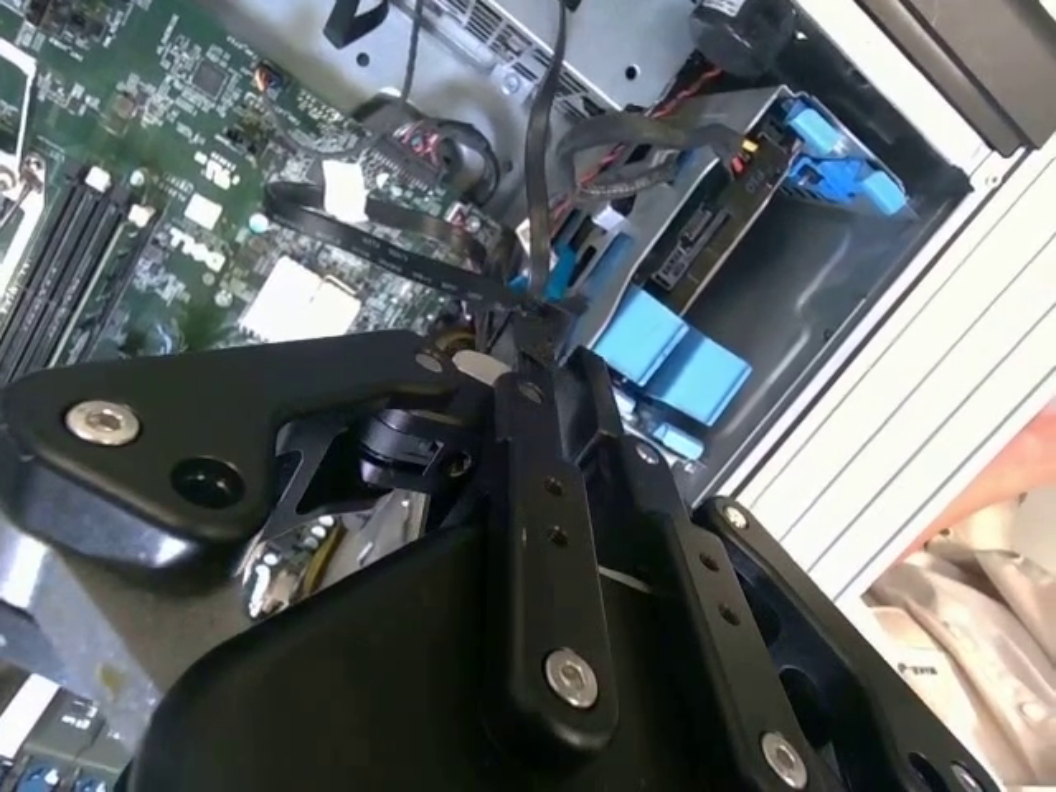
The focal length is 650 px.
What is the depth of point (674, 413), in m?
0.229
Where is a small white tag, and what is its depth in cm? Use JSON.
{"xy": [342, 177], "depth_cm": 20.8}
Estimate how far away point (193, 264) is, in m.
0.310
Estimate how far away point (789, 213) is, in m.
0.282
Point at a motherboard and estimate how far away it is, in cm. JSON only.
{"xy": [149, 127], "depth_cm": 28.6}
